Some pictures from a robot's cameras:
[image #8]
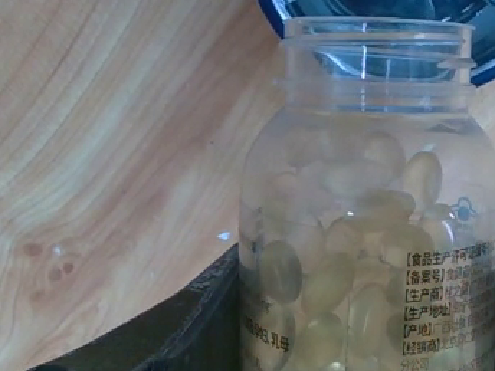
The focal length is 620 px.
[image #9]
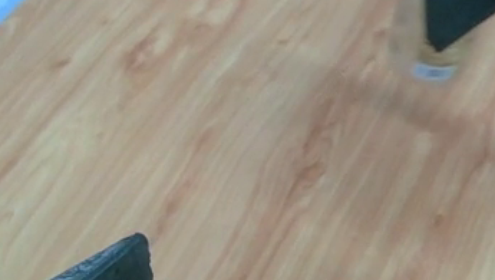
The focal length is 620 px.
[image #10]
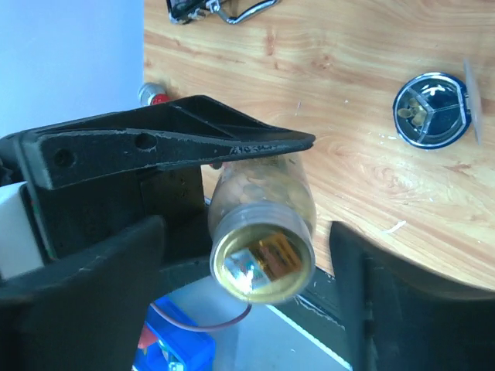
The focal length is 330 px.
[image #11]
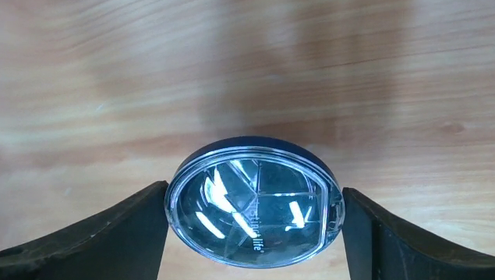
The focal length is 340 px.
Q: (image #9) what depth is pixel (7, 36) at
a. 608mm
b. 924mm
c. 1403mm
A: a
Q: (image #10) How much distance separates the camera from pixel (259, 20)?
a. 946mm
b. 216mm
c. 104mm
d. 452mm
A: d
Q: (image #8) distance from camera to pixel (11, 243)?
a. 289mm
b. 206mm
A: b
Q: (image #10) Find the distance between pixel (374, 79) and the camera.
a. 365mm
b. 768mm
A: a
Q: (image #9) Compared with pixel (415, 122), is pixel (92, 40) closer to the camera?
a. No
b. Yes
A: a
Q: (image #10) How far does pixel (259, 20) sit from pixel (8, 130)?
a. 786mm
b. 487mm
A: b
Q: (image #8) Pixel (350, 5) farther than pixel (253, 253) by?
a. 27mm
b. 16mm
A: a
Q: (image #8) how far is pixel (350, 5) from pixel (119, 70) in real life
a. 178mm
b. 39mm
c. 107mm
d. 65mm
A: d
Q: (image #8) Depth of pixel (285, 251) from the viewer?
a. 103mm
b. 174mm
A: a
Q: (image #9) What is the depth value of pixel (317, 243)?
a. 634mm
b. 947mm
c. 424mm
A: c
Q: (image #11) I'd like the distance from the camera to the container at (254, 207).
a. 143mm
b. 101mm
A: a
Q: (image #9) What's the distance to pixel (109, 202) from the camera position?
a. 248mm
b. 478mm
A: b
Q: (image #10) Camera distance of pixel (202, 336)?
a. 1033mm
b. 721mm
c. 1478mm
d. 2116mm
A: b
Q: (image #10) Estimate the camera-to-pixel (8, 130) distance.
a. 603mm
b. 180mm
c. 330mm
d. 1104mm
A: a
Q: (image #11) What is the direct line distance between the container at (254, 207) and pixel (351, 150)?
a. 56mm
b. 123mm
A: a
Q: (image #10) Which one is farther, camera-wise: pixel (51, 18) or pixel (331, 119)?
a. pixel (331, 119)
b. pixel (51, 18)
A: b
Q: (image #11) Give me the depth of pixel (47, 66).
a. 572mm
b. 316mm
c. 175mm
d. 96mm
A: c
